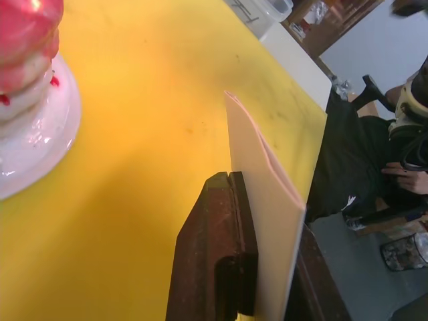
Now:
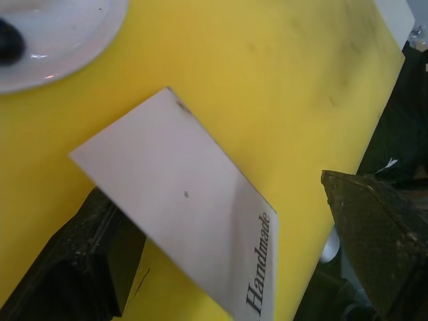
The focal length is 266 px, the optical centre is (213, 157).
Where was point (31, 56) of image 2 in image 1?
[0, 176]
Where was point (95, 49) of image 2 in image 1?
[55, 159]
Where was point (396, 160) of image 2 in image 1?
[354, 197]
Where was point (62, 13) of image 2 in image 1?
[26, 137]
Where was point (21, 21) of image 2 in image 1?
out of view
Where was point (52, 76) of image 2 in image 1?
[18, 188]
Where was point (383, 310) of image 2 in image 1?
on the gripper
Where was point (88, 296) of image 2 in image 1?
on the gripper
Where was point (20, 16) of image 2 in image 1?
out of view
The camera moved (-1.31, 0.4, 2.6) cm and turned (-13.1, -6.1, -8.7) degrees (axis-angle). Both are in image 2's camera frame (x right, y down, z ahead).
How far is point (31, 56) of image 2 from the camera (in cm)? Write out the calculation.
In image 1: (0, 176)
Lens distortion: small
With the camera's turn undone = (0, 176) rotated by (13.1, 6.1, 8.7) degrees = (43, 87)
Disparity in y = 87 - 56 = 31 px
Pixels from centre = 87 - 157 = -70 px
Depth = (focal length · move down - pixels from centre · move ahead) / disparity = (266 · 0.4 - (-70) · 2.6) / 31 = (106.4 - (-182)) / 31 = 288.4 / 31 = 9.3 cm
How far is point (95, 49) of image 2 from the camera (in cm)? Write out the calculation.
In image 1: (55, 159)
Lens distortion: small
With the camera's turn undone = (55, 159) rotated by (13.1, 6.1, 8.7) degrees = (93, 77)
Disparity in y = 77 - 49 = 28 px
Pixels from centre = 77 - 157 = -80 px
Depth = (focal length · move down - pixels from centre · move ahead) / disparity = (266 · 0.4 - (-80) · 2.6) / 28 = (106.4 - (-208)) / 28 = 314.4 / 28 = 11.2 cm
